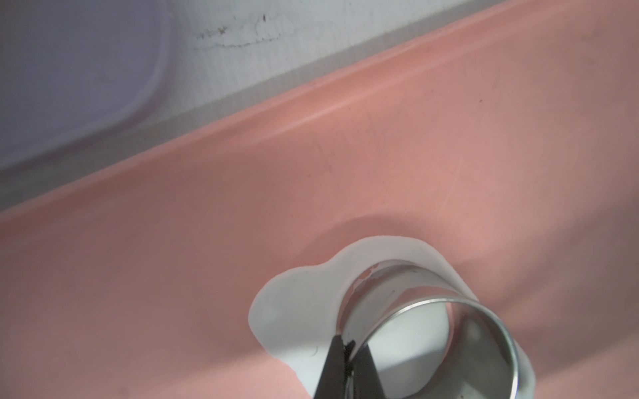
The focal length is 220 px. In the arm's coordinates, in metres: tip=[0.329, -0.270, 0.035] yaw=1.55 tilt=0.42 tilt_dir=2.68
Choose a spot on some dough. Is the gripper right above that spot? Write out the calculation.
Dough: pixel (294, 304)
Where the gripper would land: (326, 312)
Offset right in the image ~ -0.016 m
Offset up in the image ~ 0.006 m
Image right, in the arm's axes = (cos(yaw), sin(yaw)) = (cos(1.55), sin(1.55)) = (0.021, 1.000)
Image up, in the arm's axes = (-sin(yaw), cos(yaw)) = (-1.000, 0.021)
Move = offset right * image right + offset up * image up = -0.016 * (0.021, 1.000) + 0.006 * (-1.000, 0.021) = (-0.006, -0.016) m
Goal = tip + move = (0.329, -0.270) + (-0.006, -0.016) = (0.323, -0.286) m
Length of the move = sqrt((-0.006)**2 + (-0.016)**2) = 0.017 m
Lined up (within 0.02 m)? 0.017 < 0.02, so yes
